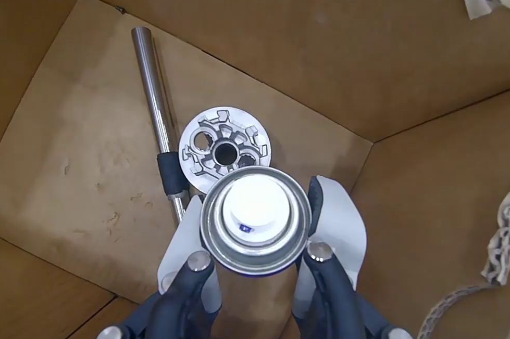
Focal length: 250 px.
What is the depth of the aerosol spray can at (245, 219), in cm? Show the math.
True span ≈ 4.1 cm
Endpoints: (201, 212), (308, 229)
Span in the image = sqrt((308 - 201)^2 + (229 - 212)^2) = 108 px
Distance from the camera = focal length * true span / span in the image = 250 * 4.1 / 108 = 9.5 cm
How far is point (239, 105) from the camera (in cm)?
22.2
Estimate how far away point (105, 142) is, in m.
0.21
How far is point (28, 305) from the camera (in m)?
0.16
